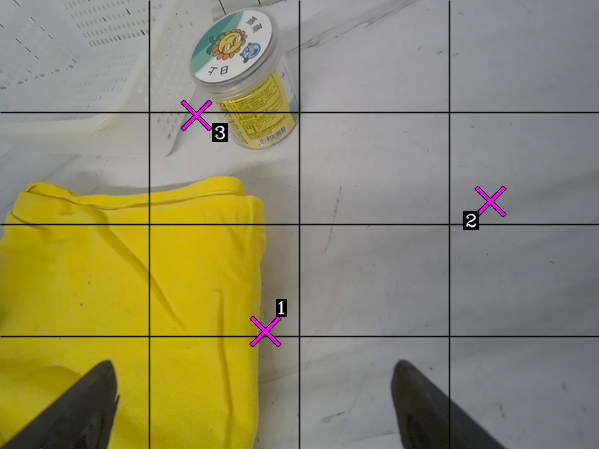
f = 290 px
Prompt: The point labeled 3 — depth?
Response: 0.328 metres

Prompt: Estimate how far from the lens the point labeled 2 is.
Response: 0.227 metres

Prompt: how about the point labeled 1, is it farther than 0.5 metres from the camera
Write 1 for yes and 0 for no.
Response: 0

